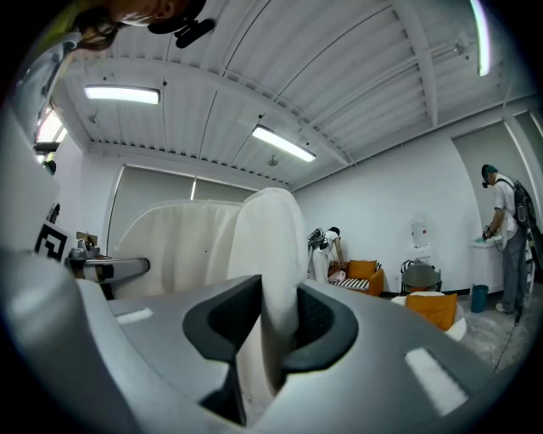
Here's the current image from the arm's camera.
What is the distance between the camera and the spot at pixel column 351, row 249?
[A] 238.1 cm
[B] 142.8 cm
A
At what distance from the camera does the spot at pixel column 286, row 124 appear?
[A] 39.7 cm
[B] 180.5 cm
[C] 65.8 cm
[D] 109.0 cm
B
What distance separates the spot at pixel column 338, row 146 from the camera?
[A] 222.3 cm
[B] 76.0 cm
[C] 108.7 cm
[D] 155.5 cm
A
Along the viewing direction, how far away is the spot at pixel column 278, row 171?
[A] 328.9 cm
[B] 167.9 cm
A
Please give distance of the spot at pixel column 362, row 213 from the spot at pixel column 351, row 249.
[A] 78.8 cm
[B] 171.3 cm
A
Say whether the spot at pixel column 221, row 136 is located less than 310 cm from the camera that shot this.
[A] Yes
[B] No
A
